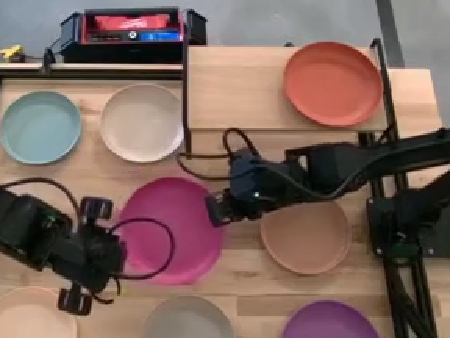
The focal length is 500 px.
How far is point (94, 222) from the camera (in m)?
0.792
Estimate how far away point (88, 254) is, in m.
0.626
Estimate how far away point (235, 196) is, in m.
0.835
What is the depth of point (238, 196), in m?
0.840
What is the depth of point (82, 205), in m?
0.798
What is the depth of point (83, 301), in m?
0.751
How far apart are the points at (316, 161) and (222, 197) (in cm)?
16.3
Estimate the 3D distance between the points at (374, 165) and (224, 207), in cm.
23.4
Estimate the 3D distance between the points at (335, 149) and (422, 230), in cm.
33.4
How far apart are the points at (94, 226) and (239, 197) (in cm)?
24.4
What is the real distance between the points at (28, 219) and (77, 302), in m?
0.190
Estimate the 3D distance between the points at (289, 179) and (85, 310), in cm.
36.3
